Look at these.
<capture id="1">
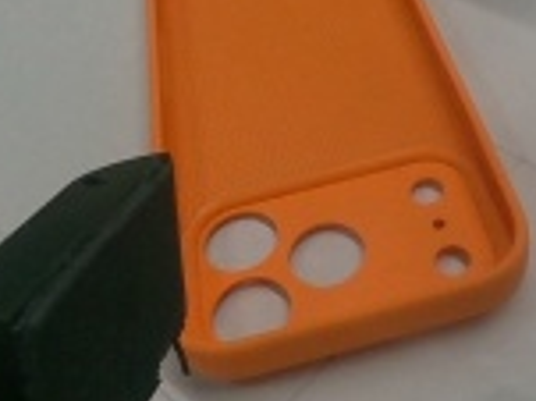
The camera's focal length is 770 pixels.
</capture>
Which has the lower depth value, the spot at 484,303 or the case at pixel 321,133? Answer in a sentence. Of the spot at 484,303 and the case at pixel 321,133, the shallower in depth is the spot at 484,303.
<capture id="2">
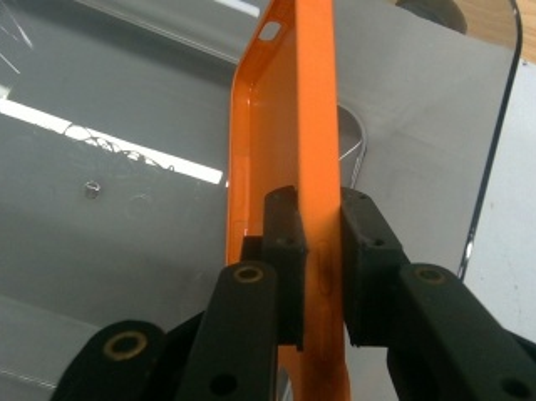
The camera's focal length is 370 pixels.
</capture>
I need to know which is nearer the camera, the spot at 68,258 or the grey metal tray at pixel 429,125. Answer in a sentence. Comparing how far the spot at 68,258 and the grey metal tray at pixel 429,125 are from the camera, the nearer is the spot at 68,258.
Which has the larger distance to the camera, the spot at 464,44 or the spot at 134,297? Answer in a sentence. Looking at the spot at 464,44 and the spot at 134,297, the one further back is the spot at 464,44.
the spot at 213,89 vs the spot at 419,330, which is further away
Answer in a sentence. Of the spot at 213,89 and the spot at 419,330, the camera is farther from the spot at 213,89.
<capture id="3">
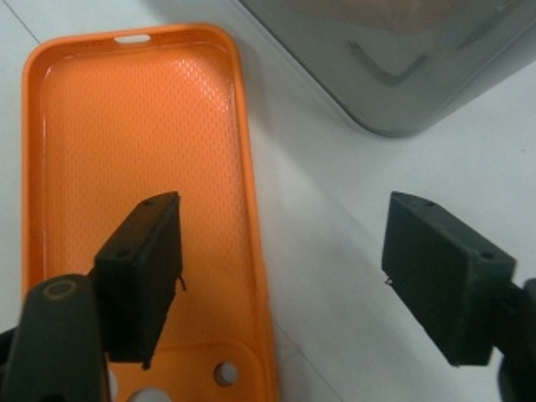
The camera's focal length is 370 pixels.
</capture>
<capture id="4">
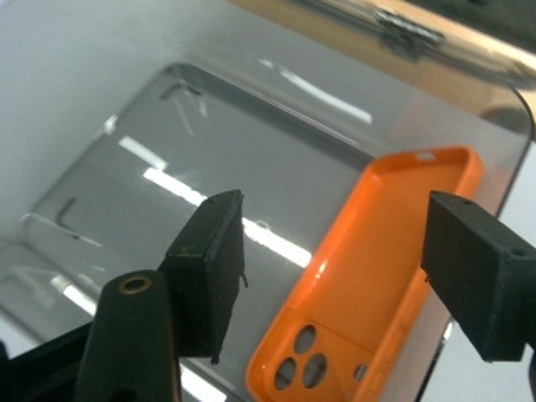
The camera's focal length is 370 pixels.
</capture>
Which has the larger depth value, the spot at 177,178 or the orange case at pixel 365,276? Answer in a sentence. Of the two, the spot at 177,178 and the orange case at pixel 365,276, the farther is the spot at 177,178.
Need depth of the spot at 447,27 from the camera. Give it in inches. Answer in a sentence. Seen from the camera, the spot at 447,27 lies at a depth of 11.6 inches.
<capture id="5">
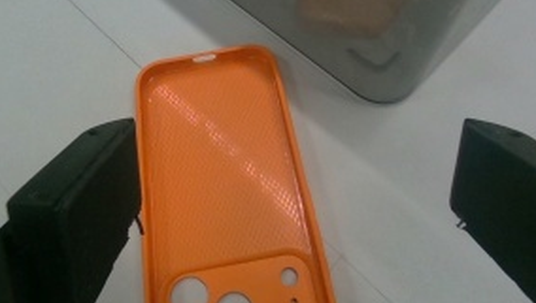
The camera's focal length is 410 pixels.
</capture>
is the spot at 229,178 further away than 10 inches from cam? no
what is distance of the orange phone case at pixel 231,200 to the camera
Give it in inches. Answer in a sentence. Measured from the camera, the orange phone case at pixel 231,200 is 7.7 inches away.
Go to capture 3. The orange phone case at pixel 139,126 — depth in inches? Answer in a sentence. The depth at the orange phone case at pixel 139,126 is 5.0 inches.
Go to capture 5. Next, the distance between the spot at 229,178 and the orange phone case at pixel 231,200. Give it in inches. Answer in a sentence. Taking depth into account, the spot at 229,178 and the orange phone case at pixel 231,200 are 0.4 inches apart.
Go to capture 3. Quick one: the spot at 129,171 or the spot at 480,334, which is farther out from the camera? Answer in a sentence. Ranking the spot at 480,334 and the spot at 129,171 by depth, the farther comes out as the spot at 129,171.
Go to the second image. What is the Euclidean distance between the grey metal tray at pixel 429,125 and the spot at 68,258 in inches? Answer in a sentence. From the grey metal tray at pixel 429,125 to the spot at 68,258 it is 7.3 inches.
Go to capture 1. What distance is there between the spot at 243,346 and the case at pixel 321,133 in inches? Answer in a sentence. Going straight from the spot at 243,346 to the case at pixel 321,133 covers 2.6 inches.
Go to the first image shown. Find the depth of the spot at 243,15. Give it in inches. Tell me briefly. The depth at the spot at 243,15 is 9.1 inches.
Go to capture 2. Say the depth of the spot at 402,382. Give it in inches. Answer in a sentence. Relative to the camera, the spot at 402,382 sits at a depth of 2.7 inches.
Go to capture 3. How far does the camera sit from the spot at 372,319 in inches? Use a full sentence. The distance between the camera and the spot at 372,319 comes out to 4.9 inches.
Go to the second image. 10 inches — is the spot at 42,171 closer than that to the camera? yes
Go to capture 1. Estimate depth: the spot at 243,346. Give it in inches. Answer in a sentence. The spot at 243,346 appears at a camera distance of 6.0 inches.
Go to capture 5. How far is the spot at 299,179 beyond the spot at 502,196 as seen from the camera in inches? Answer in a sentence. Seen from the camera, the spot at 299,179 lies further off than the spot at 502,196 by about 4.3 inches.
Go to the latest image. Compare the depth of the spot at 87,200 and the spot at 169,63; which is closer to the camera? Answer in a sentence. Measured from the camera, the closer of the spot at 87,200 and the spot at 169,63 is the spot at 87,200.
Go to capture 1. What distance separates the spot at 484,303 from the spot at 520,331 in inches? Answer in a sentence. A string stretched from the spot at 484,303 to the spot at 520,331 would measure 0.4 inches.
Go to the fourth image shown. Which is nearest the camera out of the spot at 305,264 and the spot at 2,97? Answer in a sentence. The spot at 305,264 and the spot at 2,97 differ in depth, and the closer of them is the spot at 305,264.
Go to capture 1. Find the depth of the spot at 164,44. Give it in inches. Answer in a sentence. Measured from the camera, the spot at 164,44 is 9.0 inches away.
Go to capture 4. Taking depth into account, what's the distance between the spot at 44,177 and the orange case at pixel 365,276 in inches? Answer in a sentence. Measured in 3D, the distance from the spot at 44,177 to the orange case at pixel 365,276 is 8.6 inches.
